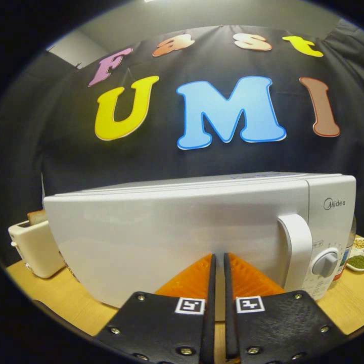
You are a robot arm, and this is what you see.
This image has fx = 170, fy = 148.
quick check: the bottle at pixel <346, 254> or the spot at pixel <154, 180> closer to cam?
bottle at pixel <346, 254>

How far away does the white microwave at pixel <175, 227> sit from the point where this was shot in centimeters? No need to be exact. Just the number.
14

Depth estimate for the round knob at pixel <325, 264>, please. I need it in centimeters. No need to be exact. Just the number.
11

